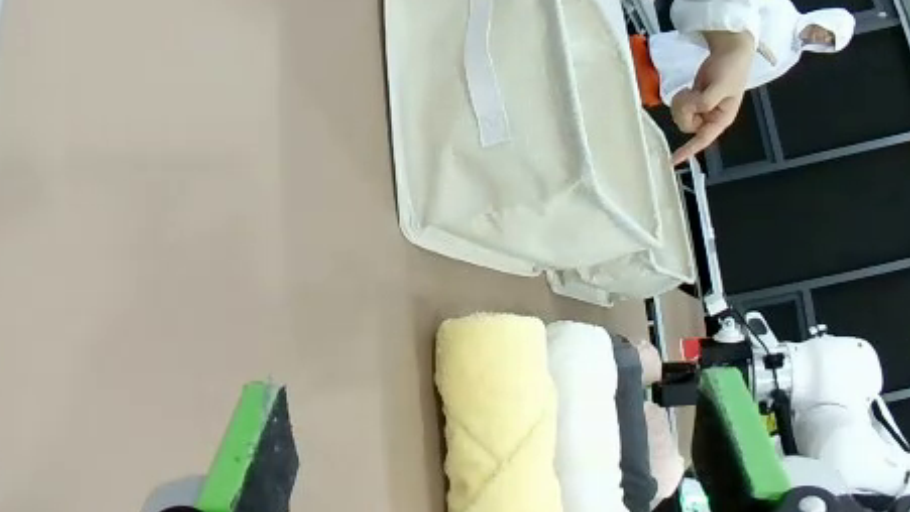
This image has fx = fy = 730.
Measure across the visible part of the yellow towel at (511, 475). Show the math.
Real size ~ 7.3 cm
Opposite edges: (446, 480), (557, 473)
Size in pixels = sqrt((557 - 446)**2 + (480 - 473)**2) = 111 px
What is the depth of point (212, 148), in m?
0.333
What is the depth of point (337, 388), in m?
0.383
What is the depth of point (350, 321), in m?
0.410
